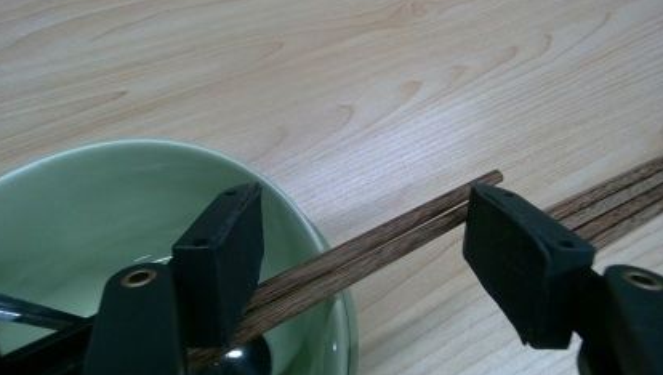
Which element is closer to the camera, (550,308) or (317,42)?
(550,308)

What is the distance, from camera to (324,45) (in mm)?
227

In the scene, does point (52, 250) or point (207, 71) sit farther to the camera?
point (207, 71)

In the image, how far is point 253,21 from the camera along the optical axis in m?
0.230

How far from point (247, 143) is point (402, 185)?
88 millimetres

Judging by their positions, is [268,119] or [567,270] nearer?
[567,270]

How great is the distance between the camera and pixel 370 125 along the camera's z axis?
20.4 cm

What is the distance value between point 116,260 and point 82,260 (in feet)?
0.036

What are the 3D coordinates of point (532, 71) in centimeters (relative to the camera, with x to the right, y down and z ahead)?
(13.7, -7.9, 23.7)

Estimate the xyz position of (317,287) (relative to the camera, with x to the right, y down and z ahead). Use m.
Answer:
(-0.003, 0.024, 0.083)

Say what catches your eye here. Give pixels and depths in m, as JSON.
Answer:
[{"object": "pale green bowl", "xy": [79, 212], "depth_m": 0.114}, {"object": "shiny metal utensil", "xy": [21, 311], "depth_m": 0.099}]

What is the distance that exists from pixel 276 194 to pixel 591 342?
77 millimetres

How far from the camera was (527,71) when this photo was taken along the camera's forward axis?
23.6cm

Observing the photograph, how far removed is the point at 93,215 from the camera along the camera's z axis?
0.117m

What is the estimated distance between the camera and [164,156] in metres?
0.110

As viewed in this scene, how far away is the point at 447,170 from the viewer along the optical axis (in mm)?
197

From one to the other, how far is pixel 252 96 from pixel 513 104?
16.4 cm

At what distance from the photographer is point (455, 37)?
243 millimetres
